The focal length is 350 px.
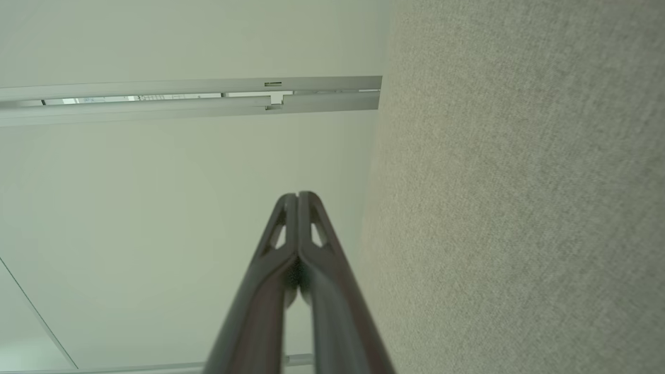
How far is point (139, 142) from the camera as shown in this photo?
2.037 ft

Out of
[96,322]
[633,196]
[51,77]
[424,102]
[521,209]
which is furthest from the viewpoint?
[96,322]

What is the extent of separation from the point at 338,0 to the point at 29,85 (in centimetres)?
56.1

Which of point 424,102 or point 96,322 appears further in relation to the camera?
point 96,322

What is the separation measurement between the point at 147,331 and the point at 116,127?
0.60m

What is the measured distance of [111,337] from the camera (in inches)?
35.18

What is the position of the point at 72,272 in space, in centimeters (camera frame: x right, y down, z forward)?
(-61.8, 20.7, 75.3)

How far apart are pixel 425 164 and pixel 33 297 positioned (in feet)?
3.33

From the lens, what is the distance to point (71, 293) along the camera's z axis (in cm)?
78.7

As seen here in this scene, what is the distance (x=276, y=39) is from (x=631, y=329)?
584 millimetres

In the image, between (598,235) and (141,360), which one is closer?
(598,235)

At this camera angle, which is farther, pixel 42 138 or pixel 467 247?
pixel 42 138

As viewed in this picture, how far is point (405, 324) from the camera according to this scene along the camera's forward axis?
34.4cm

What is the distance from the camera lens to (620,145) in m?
0.13

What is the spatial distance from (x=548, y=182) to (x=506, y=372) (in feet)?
0.36

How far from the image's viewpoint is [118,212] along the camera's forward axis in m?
0.69

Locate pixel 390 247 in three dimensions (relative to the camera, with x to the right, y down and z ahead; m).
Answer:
(0.058, 0.063, 0.371)

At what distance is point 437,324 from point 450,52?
19.9cm

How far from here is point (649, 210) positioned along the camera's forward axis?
0.417 ft

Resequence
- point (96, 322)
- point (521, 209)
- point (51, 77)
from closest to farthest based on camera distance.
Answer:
point (521, 209) < point (51, 77) < point (96, 322)

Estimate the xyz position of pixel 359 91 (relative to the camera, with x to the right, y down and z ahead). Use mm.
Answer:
(50, -183, 673)

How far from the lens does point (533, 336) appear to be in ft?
0.60

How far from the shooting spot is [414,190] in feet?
0.99
